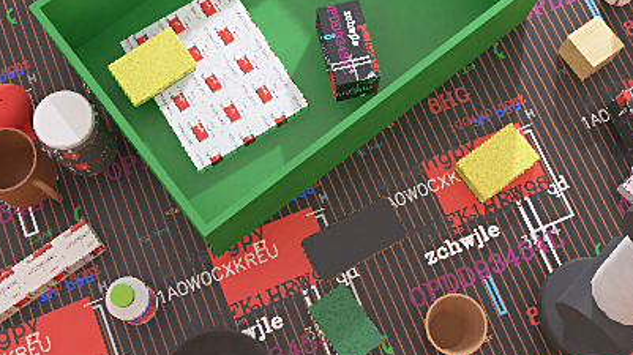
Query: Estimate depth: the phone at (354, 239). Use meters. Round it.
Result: 1.3
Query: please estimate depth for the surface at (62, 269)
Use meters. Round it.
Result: 1.3
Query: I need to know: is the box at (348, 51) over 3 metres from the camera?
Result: no
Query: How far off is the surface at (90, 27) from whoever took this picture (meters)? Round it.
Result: 1.3
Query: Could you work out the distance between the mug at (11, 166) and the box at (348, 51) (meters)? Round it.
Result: 0.5
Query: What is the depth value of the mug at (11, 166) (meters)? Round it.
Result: 1.3
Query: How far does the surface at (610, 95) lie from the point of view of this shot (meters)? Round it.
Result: 1.4
